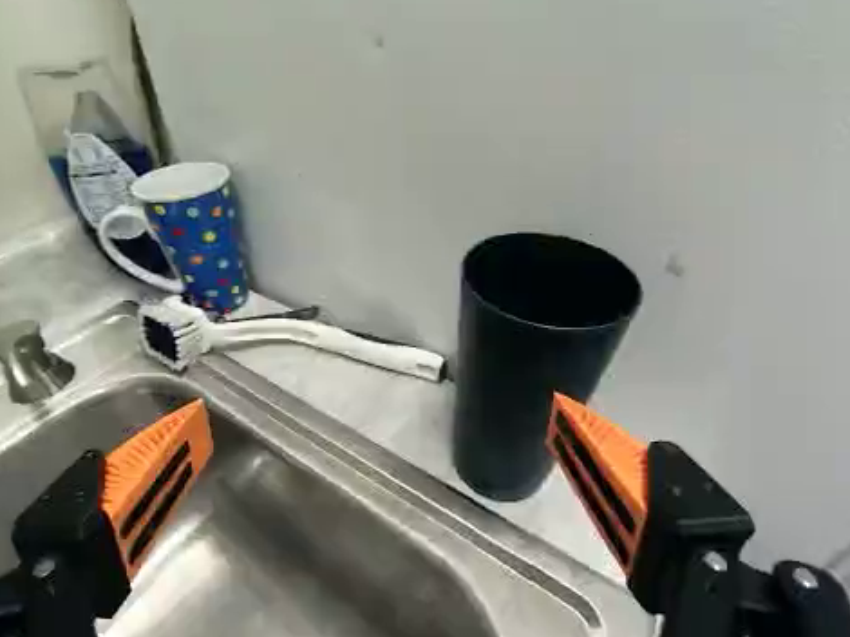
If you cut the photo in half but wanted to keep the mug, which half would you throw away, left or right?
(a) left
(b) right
(b) right
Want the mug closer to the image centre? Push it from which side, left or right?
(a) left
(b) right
(a) left
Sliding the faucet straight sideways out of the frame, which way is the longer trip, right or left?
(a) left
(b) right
(b) right
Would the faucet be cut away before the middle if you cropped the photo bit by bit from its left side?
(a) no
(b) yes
(b) yes
